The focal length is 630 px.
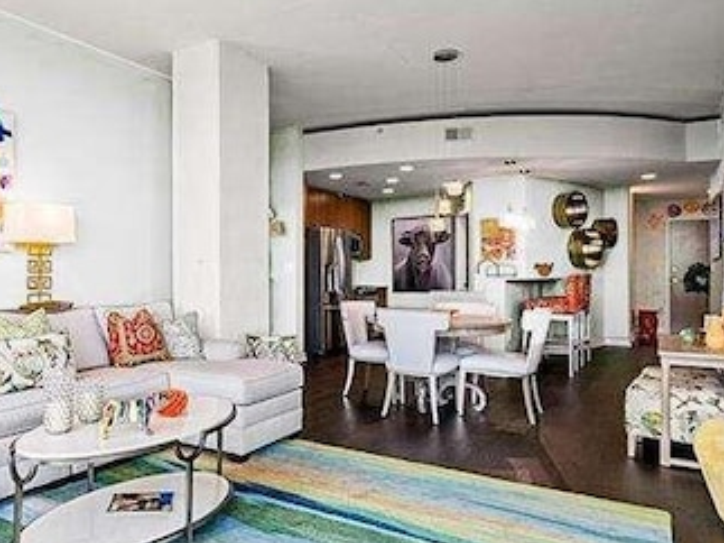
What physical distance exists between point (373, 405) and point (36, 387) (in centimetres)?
295

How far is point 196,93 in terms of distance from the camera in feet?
15.6

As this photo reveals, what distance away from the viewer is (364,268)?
10.6 meters

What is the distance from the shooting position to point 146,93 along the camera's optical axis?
5.12 m

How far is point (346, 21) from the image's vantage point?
14.8 ft

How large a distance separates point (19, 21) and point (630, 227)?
8.98m

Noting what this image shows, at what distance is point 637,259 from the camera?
1160 cm

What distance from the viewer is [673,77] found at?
6.31 m

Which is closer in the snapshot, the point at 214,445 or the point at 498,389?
the point at 214,445

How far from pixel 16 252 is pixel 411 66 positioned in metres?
3.59

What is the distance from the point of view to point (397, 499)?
10.5 feet

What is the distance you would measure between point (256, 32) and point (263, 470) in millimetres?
3076

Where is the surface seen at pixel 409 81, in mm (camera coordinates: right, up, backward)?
(384, 1762, -6072)

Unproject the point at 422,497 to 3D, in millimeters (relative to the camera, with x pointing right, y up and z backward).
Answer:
(272, -1124, -3247)

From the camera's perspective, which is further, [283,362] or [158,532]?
[283,362]

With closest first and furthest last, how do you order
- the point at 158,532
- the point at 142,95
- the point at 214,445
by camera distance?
the point at 158,532
the point at 214,445
the point at 142,95

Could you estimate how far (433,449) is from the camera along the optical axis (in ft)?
13.5

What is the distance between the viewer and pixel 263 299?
5.28 metres

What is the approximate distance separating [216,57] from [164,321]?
2039mm

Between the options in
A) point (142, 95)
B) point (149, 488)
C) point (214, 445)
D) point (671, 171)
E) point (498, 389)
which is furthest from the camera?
point (671, 171)

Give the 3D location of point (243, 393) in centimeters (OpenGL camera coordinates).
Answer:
(-72, -73, -369)

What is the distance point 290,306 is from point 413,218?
10.7ft

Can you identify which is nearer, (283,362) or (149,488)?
(149,488)
